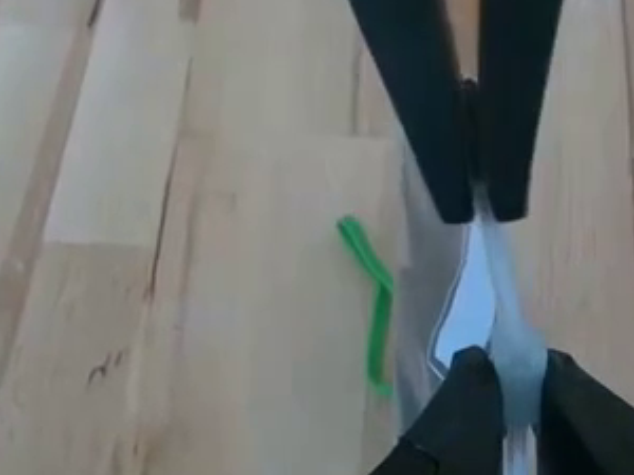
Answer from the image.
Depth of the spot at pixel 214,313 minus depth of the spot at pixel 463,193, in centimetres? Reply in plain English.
Relative to the spot at pixel 463,193, the spot at pixel 214,313 is further back by 19.7 centimetres.
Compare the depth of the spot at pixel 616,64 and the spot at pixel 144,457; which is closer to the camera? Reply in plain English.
Between the spot at pixel 616,64 and the spot at pixel 144,457, the one that comes first in depth is the spot at pixel 144,457.
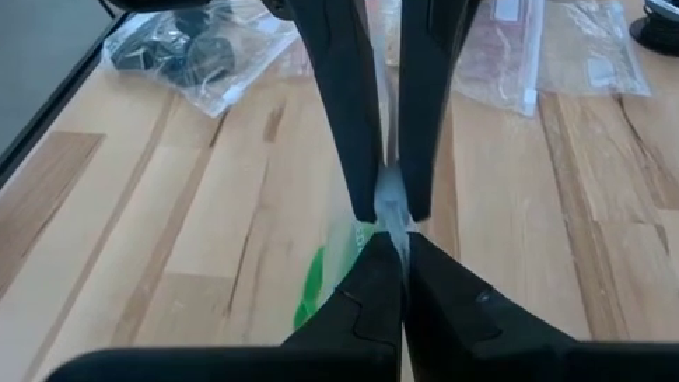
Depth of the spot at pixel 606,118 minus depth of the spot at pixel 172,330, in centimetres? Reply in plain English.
Relative to the spot at pixel 172,330, the spot at pixel 606,118 is further back by 9.2 centimetres.
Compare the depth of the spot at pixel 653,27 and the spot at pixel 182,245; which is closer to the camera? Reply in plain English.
Between the spot at pixel 653,27 and the spot at pixel 182,245, the one that comes first in depth is the spot at pixel 182,245.
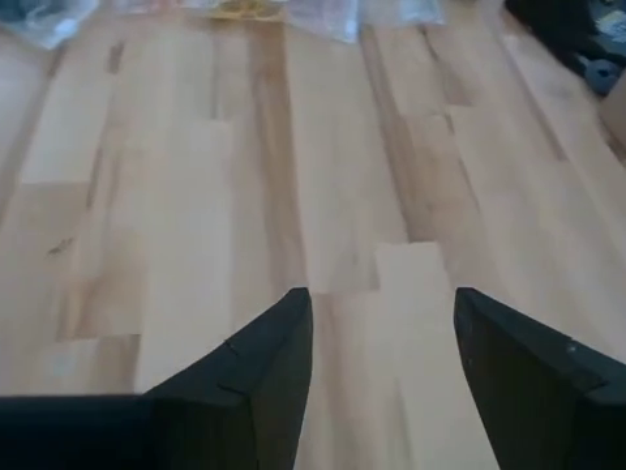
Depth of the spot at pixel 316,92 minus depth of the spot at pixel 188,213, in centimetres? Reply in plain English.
Relative to the spot at pixel 188,213, the spot at pixel 316,92 is further back by 7.3 centimetres.
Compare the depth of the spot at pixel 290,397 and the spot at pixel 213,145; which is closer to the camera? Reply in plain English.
Between the spot at pixel 290,397 and the spot at pixel 213,145, the one that comes first in depth is the spot at pixel 290,397.
